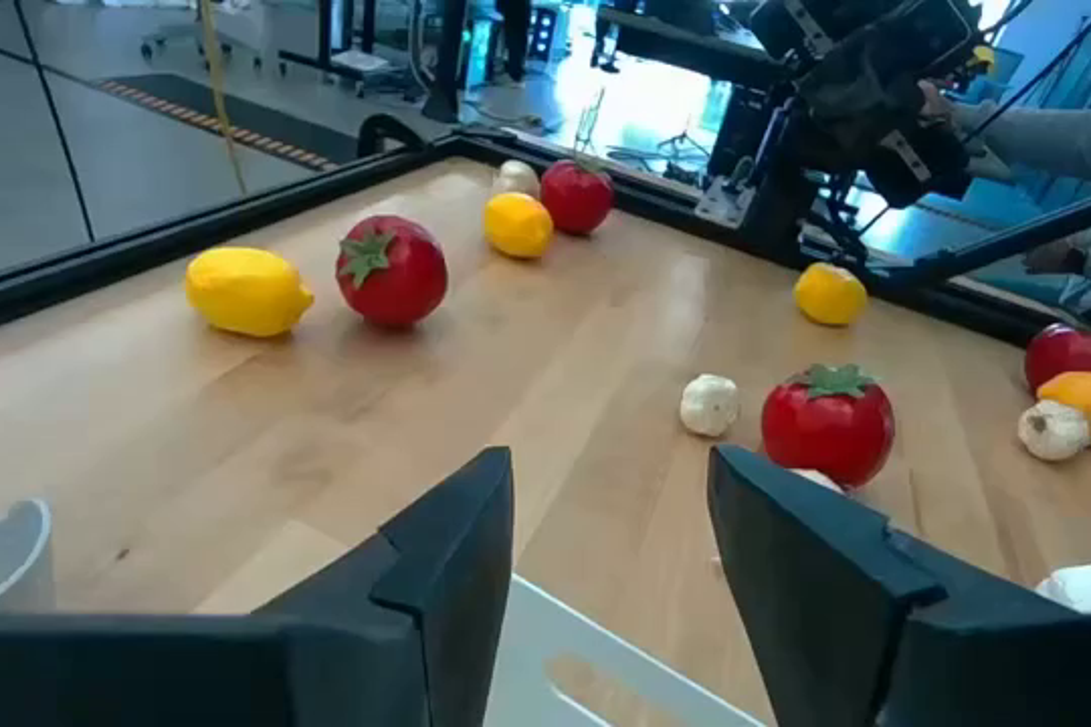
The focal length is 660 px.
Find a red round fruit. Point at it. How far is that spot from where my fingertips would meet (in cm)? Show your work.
Where the fingertips would meet: pixel (607, 484), depth ≈ 11.0 cm
Red round fruit: pixel (390, 265), depth ≈ 38.3 cm
Forward = object depth - fingertip depth = 38.3 - 11.0 = 27.3 cm
Right of the fingertips ≈ -10.1 cm
Down from the fingertips ≈ -8.0 cm
Total distance = sqrt(forward^2 + right^2 + down^2) = sqrt(27.3^2 + (-10.1)^2 + (-8.0)^2) = 30.2 cm
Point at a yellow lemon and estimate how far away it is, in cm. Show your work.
Position in the image: (247, 293)
Edge pixels: (239, 333), (257, 250)
Span in the image = sqrt((257 - 239)^2 + (333 - 250)^2) = 85 px
True span ≈ 4.9 cm
Depth = focal length * true span / span in the image = 660 * 4.9 / 85 = 38.0 cm
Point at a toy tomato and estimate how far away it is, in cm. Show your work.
Position in the image: (827, 412)
Edge pixels: (769, 398), (892, 443)
Span in the image = sqrt((892 - 769)^2 + (443 - 398)^2) = 131 px
True span ≈ 6.8 cm
Depth = focal length * true span / span in the image = 660 * 6.8 / 131 = 34.3 cm
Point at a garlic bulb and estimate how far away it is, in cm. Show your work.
Position in the image: (1051, 425)
Edge pixels: (1053, 402), (1053, 461)
Span in the image = 461 - 402 = 59 px
True span ≈ 4.1 cm
Depth = focal length * true span / span in the image = 660 * 4.1 / 59 = 45.9 cm
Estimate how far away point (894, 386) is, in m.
0.51
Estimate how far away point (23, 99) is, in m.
2.93
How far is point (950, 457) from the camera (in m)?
0.44
